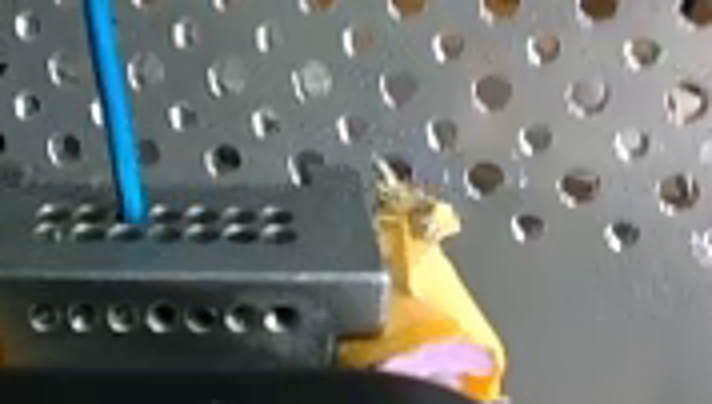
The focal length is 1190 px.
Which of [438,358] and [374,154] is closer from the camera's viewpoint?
[438,358]

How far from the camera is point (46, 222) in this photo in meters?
0.12

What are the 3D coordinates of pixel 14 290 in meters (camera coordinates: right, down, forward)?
(-0.033, 0.009, 0.114)

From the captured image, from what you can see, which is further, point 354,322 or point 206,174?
point 206,174

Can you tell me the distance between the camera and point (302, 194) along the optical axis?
0.419 feet

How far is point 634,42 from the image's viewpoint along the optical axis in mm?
272

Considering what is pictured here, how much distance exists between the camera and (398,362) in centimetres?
11.9

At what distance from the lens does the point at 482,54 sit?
0.27 metres

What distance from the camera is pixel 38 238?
11.8 centimetres

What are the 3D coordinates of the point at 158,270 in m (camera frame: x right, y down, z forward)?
(-0.019, 0.007, 0.115)

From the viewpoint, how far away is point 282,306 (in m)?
0.12

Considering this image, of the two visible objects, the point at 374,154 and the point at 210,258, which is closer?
the point at 210,258

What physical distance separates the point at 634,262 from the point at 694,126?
32 mm

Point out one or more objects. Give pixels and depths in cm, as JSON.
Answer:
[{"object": "connector", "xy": [154, 266], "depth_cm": 11.5}]

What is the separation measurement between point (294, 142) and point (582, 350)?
3.14 inches

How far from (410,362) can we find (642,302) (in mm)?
171

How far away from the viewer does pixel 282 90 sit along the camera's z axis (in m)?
0.28

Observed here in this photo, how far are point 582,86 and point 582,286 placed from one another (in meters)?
0.04
